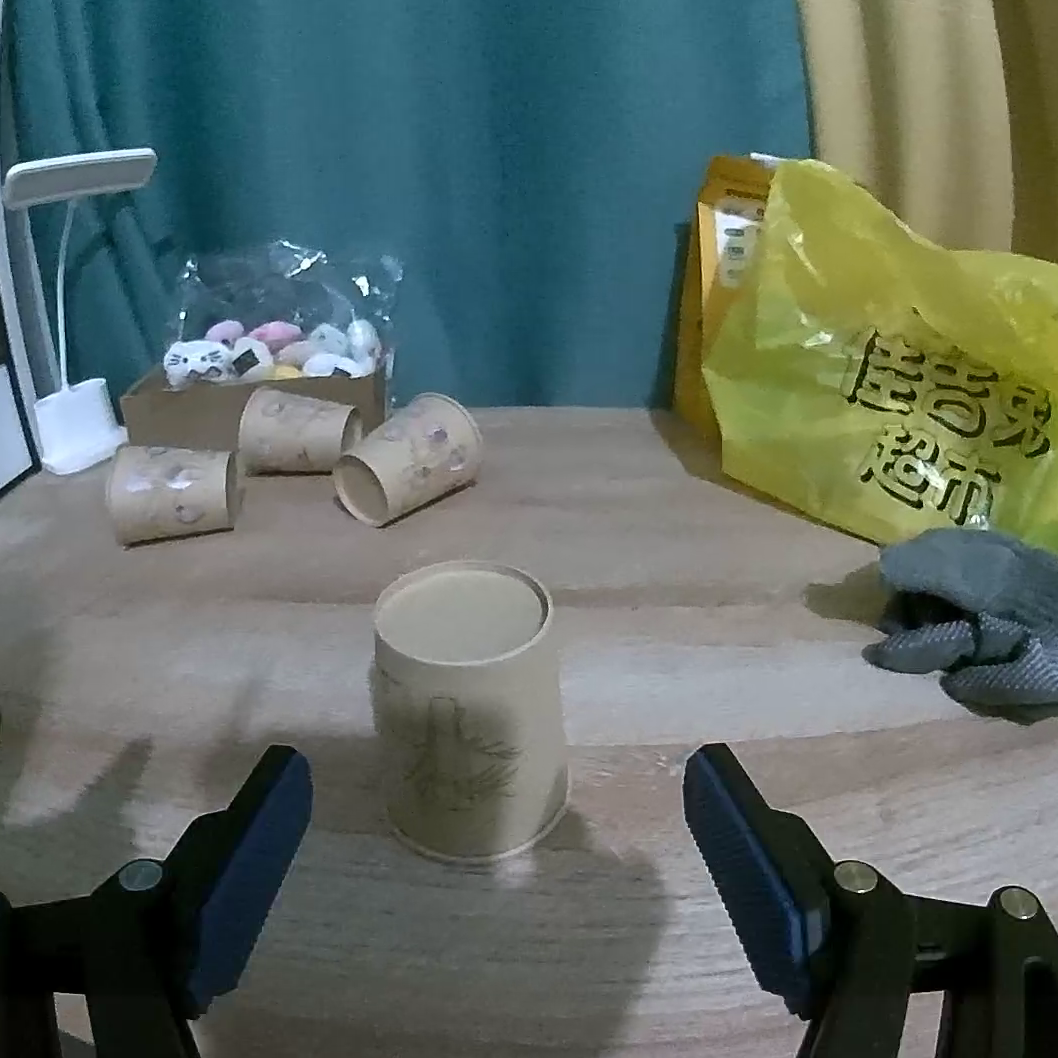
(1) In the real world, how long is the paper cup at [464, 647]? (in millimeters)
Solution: 102 millimeters.
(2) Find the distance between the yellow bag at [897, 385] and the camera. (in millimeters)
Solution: 340 millimeters.
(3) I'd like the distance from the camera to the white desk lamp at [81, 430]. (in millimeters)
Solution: 532 millimeters.
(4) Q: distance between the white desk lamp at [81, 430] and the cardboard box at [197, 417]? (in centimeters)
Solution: 17.3 centimeters.
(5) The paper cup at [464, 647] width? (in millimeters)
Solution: 57 millimeters.
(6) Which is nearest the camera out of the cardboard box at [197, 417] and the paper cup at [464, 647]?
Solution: The paper cup.
